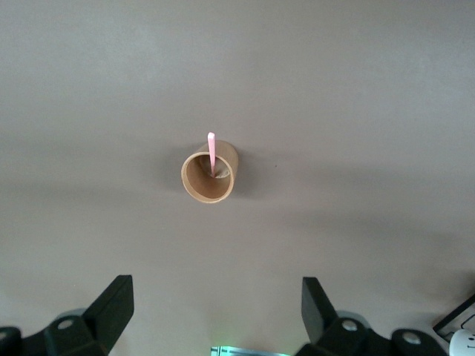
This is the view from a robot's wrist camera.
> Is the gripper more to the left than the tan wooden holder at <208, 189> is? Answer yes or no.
no
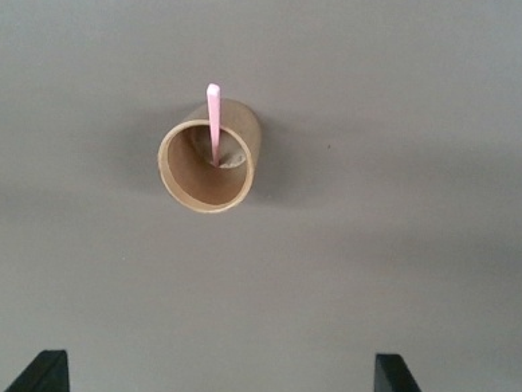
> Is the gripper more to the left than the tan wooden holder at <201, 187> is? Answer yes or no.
no
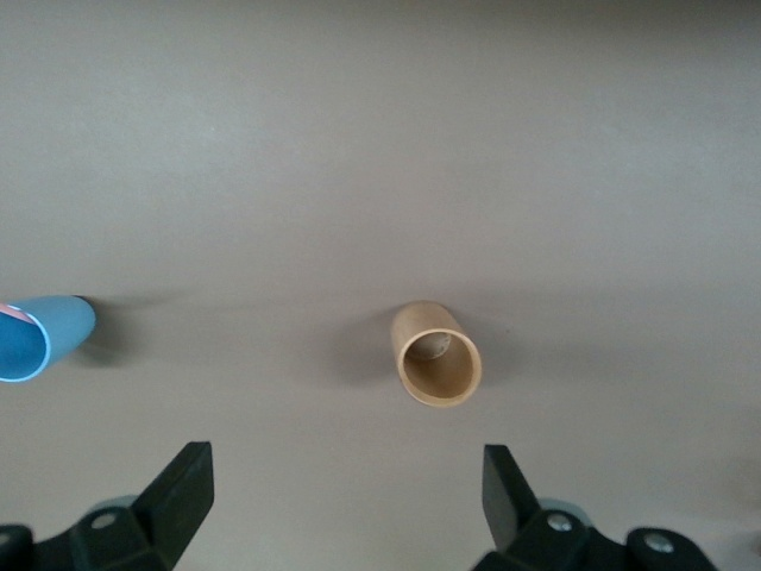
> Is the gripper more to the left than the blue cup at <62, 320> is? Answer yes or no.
no
